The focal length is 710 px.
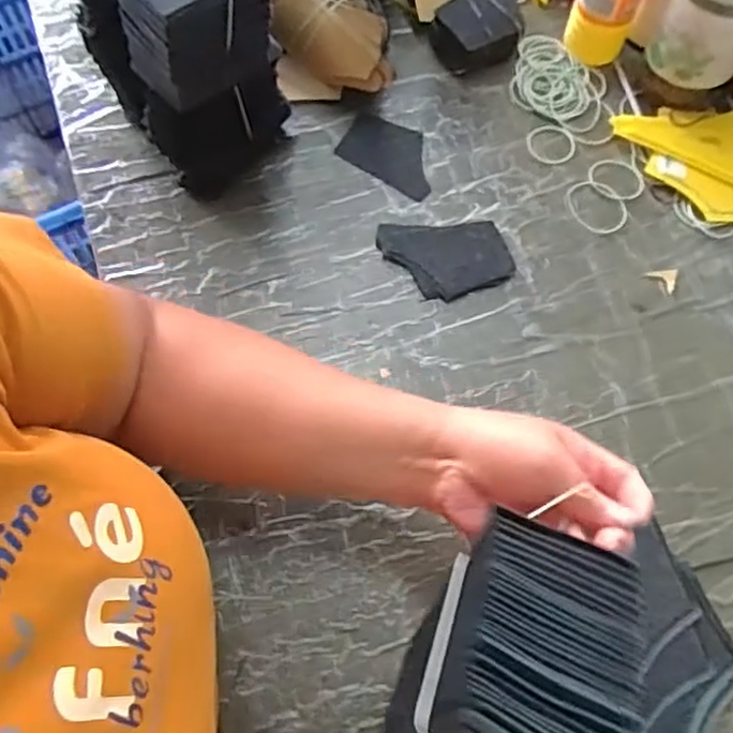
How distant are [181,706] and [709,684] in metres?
0.329

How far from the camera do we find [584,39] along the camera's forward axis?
65.3cm

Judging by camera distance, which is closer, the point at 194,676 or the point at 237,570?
the point at 194,676

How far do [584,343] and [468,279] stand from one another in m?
0.103

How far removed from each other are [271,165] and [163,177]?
0.296 ft

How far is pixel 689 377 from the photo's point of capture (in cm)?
54.4

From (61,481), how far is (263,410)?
0.146 metres

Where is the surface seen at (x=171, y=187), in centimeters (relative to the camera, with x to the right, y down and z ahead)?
(-16.1, -14.8, 59.0)

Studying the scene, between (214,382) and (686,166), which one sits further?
(686,166)

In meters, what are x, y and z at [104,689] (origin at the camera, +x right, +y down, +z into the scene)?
(-0.101, 0.125, 0.277)

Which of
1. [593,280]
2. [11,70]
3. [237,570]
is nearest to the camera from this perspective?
[237,570]

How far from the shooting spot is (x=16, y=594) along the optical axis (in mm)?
255

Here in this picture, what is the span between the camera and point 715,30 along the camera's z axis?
0.561 metres

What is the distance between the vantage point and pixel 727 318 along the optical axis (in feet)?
1.857

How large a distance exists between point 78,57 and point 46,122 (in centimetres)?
53.4

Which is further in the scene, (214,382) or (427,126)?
(427,126)

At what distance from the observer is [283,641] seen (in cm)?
45.5

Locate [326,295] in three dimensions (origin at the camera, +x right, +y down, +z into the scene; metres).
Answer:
(-0.031, -0.056, 0.560)

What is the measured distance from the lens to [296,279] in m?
0.564

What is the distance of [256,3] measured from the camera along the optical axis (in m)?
0.460

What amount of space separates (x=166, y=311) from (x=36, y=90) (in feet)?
2.683

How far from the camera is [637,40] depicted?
0.669 meters

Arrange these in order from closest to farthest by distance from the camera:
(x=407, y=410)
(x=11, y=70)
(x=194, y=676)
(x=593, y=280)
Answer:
(x=194, y=676)
(x=407, y=410)
(x=593, y=280)
(x=11, y=70)
